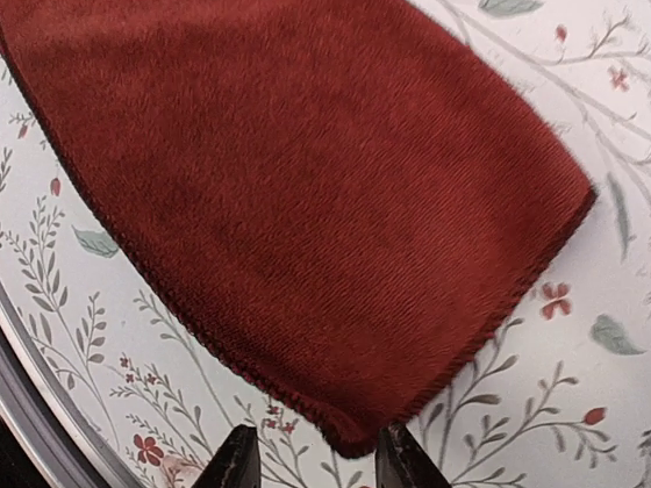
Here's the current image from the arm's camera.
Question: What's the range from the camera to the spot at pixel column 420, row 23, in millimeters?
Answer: 136 millimeters

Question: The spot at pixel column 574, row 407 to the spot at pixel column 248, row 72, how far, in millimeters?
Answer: 183 millimeters

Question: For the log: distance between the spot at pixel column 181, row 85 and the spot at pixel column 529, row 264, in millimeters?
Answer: 147 millimeters

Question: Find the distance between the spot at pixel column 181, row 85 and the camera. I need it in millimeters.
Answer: 142 millimeters

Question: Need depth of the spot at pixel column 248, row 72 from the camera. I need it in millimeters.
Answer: 140 millimeters

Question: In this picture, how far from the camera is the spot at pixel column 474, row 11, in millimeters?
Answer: 139 millimeters

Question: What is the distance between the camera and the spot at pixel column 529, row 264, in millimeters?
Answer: 128 millimeters

